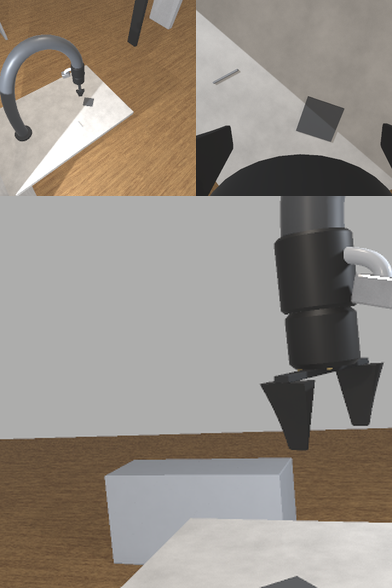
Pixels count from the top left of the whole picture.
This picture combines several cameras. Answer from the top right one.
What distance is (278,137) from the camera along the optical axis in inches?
11.87

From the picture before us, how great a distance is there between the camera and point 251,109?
29.5cm

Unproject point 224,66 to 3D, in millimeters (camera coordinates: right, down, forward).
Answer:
(-106, -48, 282)

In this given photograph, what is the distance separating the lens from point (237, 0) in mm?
256

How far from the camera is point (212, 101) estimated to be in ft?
0.981

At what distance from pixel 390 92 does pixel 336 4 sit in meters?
0.156

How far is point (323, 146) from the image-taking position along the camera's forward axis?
0.296 meters

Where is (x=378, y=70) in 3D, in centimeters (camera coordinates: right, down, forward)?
(13.1, -4.2, 25.4)

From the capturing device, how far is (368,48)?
24.8 centimetres

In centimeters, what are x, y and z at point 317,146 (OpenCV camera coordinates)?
(4.2, 8.5, 29.8)

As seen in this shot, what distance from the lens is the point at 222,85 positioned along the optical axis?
0.290 meters

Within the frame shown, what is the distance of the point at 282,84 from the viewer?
0.278m

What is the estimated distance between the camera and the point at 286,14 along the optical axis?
0.826ft

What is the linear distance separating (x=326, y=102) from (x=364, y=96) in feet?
0.202
